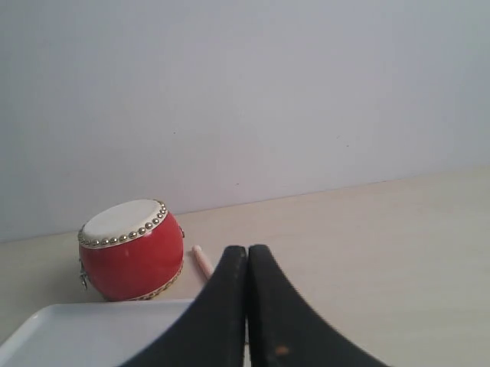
### Determine the displacement, expressed in the gripper frame, that brings the fingertips to the tray at 85,332. In millimeters, please. Use signs: + is right and up and forward.
(-197, -286, 278)

### Euclidean distance, fingertips → the drum at 131,249, in millimeters?
409

